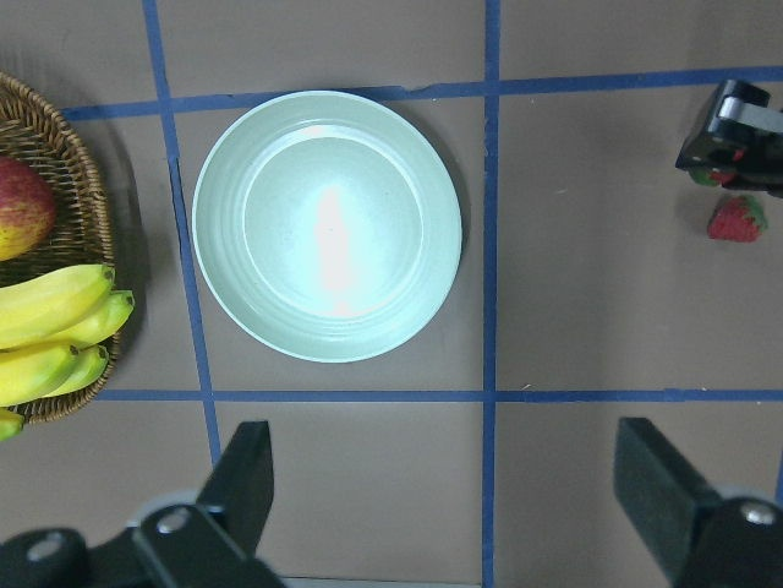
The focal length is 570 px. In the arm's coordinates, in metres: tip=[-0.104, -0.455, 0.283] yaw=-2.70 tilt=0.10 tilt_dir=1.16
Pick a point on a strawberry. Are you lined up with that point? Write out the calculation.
Strawberry: at (738, 221)
Going straight down, the gripper lands at: (451, 249)
Offset right in the image ~ 0.193 m
Offset up in the image ~ 0.020 m
Image right, in the arm's axes = (cos(yaw), sin(yaw)) = (cos(-2.70), sin(-2.70)) = (-0.904, -0.427)
Image up, in the arm's axes = (-sin(yaw), cos(yaw)) = (0.427, -0.904)
Move = offset right * image right + offset up * image up = 0.193 * (-0.904, -0.427) + 0.020 * (0.427, -0.904) = (-0.166, -0.100) m
New position = tip + move = (-0.104, -0.455) + (-0.166, -0.100) = (-0.270, -0.555) m
Distance to move = sqrt((-0.166)**2 + (-0.100)**2) = 0.194 m
Lined up (within 0.02 m)? 0.194 >= 0.02, so no
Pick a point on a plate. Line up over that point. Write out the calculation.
Plate: at (327, 226)
Going straight down, the gripper lands at: (451, 249)
Offset right in the image ~ -0.093 m
Offset up in the image ~ 0.015 m
Image right, in the arm's axes = (cos(yaw), sin(yaw)) = (cos(-2.70), sin(-2.70)) = (-0.904, -0.427)
Image up, in the arm's axes = (-sin(yaw), cos(yaw)) = (0.427, -0.904)
Move = offset right * image right + offset up * image up = -0.093 * (-0.904, -0.427) + 0.015 * (0.427, -0.904) = (0.090, 0.026) m
New position = tip + move = (-0.104, -0.455) + (0.090, 0.026) = (-0.014, -0.429) m
Distance to move = sqrt(0.090**2 + 0.026**2) = 0.094 m
Lined up before the move (within 0.02 m)? 0.094 >= 0.02, so no
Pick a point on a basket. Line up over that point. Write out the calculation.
Basket: at (37, 135)
Going straight down, the gripper lands at: (451, 249)
Offset right in the image ~ -0.309 m
Offset up in the image ~ 0.085 m
Image right, in the arm's axes = (cos(yaw), sin(yaw)) = (cos(-2.70), sin(-2.70)) = (-0.904, -0.427)
Image up, in the arm's axes = (-sin(yaw), cos(yaw)) = (0.427, -0.904)
Move = offset right * image right + offset up * image up = -0.309 * (-0.904, -0.427) + 0.085 * (0.427, -0.904) = (0.316, 0.055) m
New position = tip + move = (-0.104, -0.455) + (0.316, 0.055) = (0.212, -0.400) m
Distance to move = sqrt(0.316**2 + 0.055**2) = 0.321 m
Lined up before the move (within 0.02 m)? 0.321 >= 0.02, so no
